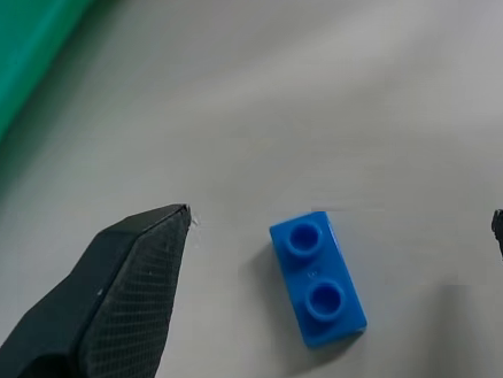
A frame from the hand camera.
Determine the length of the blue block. About 35 millimetres.
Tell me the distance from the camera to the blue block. About 122 millimetres.
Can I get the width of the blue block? About 17 millimetres.
